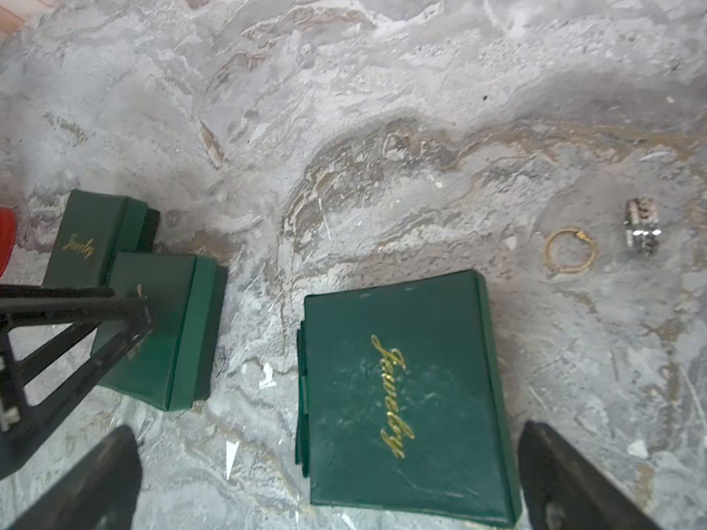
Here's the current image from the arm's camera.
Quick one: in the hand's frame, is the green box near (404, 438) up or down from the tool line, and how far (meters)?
0.069 m down.

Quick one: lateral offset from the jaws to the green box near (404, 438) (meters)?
0.027 m right.

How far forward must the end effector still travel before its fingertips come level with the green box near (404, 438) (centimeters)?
Roughly 5.4 cm.

